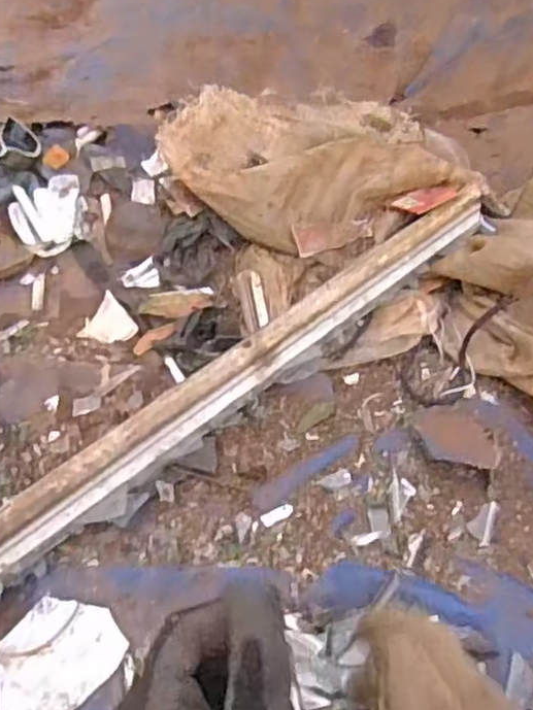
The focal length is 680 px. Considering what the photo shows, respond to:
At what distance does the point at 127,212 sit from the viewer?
2.626 ft

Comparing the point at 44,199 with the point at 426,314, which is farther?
the point at 44,199

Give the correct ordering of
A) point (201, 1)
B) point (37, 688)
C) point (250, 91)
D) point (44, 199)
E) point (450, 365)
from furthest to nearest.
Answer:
point (201, 1) > point (250, 91) > point (44, 199) > point (450, 365) > point (37, 688)

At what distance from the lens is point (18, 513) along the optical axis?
574mm

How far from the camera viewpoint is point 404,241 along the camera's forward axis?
717 millimetres

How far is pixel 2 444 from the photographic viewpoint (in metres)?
0.683

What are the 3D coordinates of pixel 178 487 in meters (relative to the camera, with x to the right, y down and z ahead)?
(-0.076, 0.116, 0.632)

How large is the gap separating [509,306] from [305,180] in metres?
0.276

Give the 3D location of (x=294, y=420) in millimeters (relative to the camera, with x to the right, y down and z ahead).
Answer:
(28, 62, 664)

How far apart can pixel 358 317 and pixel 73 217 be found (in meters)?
0.346

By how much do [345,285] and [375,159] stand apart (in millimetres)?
192

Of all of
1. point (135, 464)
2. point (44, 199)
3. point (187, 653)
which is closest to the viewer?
point (187, 653)

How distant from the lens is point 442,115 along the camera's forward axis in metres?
0.920

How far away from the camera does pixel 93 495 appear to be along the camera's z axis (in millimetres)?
597

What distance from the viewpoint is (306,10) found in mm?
1094

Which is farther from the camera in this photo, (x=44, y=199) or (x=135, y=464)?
(x=44, y=199)

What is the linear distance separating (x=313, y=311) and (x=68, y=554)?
0.304 meters

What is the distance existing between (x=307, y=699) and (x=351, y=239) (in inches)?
18.06

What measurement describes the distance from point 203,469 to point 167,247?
10.39 inches

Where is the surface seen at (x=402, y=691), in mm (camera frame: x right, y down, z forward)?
(65, 157, 330)

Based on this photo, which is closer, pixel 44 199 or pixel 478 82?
pixel 44 199

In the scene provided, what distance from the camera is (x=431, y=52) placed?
104.4 centimetres

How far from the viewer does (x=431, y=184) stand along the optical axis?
2.523 ft
